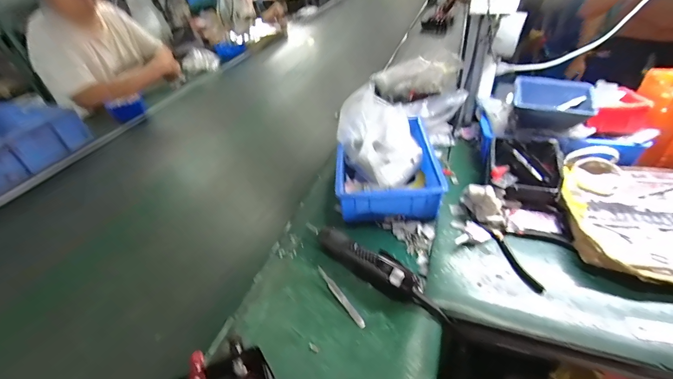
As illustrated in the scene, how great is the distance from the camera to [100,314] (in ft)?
3.114

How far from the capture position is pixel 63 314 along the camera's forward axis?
878 mm

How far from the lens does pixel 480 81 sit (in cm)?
71.5

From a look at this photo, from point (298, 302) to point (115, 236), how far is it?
3.089 ft

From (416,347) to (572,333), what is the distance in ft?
0.719

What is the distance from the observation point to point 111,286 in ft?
3.317

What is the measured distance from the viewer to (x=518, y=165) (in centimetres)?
57.3

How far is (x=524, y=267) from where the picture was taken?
494mm

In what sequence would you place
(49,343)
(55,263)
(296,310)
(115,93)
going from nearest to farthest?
1. (296,310)
2. (49,343)
3. (55,263)
4. (115,93)

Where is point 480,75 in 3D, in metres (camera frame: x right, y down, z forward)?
(0.328, -0.260, 0.701)

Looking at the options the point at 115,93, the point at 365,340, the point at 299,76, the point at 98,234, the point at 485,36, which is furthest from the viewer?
the point at 299,76

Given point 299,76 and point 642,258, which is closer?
point 642,258

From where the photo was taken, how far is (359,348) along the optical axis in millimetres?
427

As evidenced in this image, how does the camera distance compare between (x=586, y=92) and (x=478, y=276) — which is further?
(x=586, y=92)

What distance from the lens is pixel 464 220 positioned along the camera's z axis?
0.581 meters

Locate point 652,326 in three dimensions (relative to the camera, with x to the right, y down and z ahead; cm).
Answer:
(40.9, 17.7, 39.9)

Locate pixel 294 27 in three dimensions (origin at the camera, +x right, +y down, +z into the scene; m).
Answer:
(-0.298, -1.167, 2.218)

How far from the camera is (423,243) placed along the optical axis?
1.832 ft

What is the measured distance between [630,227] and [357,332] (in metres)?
0.467

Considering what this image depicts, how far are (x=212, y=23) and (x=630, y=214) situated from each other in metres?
2.189

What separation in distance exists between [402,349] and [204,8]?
2234 millimetres

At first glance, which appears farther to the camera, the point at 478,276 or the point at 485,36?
the point at 485,36

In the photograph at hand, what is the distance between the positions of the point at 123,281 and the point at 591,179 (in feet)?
4.380
